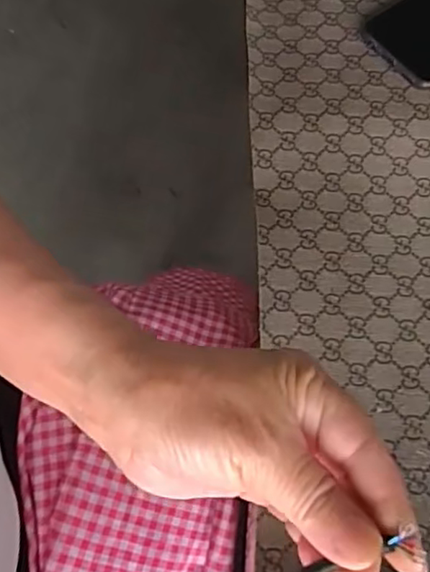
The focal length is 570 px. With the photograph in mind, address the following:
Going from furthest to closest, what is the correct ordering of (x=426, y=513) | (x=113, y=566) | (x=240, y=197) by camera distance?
(x=240, y=197)
(x=113, y=566)
(x=426, y=513)

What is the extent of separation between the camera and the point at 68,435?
1.202 ft

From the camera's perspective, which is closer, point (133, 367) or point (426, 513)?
point (133, 367)

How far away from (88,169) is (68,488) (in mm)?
794

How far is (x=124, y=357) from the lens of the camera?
0.703 feet

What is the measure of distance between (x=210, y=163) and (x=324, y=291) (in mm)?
762

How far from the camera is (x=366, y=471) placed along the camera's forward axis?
0.205 m

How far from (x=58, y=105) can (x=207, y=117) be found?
0.270 meters

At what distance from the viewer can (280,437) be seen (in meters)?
0.203

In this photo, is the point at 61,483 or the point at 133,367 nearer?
the point at 133,367

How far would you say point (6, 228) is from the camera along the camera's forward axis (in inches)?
9.94

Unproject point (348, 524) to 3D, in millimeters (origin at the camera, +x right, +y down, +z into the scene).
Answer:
(46, 78, 199)

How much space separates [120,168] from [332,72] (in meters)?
0.729

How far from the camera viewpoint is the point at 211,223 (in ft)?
3.563

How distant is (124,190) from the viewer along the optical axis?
42.30 inches

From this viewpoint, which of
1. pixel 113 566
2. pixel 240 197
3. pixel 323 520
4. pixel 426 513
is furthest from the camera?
pixel 240 197

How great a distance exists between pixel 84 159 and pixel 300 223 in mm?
770

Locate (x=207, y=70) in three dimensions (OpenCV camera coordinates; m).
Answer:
(-0.016, -0.501, 1.259)

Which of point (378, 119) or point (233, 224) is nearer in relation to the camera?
point (378, 119)

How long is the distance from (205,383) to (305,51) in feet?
0.922

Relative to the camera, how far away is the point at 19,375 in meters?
0.243

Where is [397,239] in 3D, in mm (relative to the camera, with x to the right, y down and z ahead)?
(119, -32, 358)

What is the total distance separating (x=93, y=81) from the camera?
1020mm
